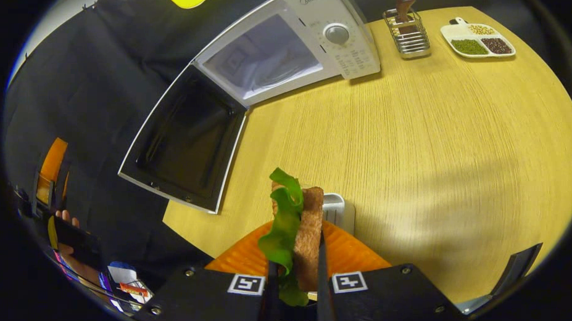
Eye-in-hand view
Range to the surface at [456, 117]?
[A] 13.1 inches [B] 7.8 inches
[B]
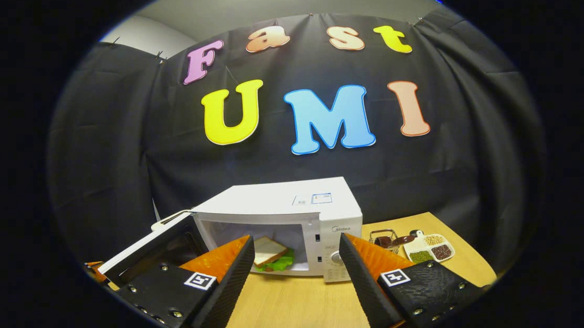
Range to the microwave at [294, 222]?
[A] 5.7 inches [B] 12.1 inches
[B]
